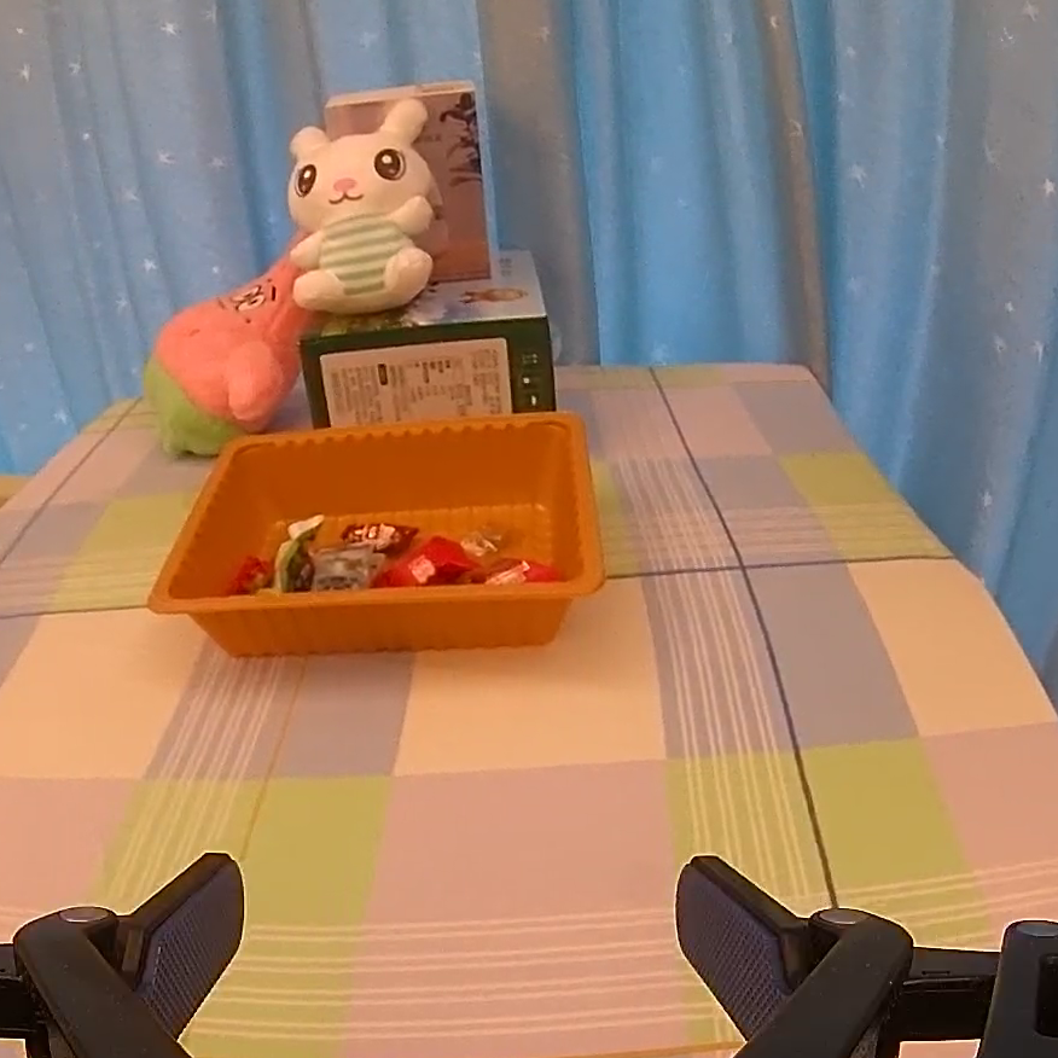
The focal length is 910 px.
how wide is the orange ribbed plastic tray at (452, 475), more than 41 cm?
no

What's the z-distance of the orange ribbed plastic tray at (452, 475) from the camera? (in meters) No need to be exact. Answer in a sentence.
The orange ribbed plastic tray at (452, 475) has a depth from the camera of 0.68 m.

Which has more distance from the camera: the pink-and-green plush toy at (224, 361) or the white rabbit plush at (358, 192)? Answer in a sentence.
Out of the white rabbit plush at (358, 192) and the pink-and-green plush toy at (224, 361), the one further from the camera is the pink-and-green plush toy.

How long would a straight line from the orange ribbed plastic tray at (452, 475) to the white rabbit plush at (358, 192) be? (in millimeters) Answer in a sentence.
Between the orange ribbed plastic tray at (452, 475) and the white rabbit plush at (358, 192), the distance is 253 mm.

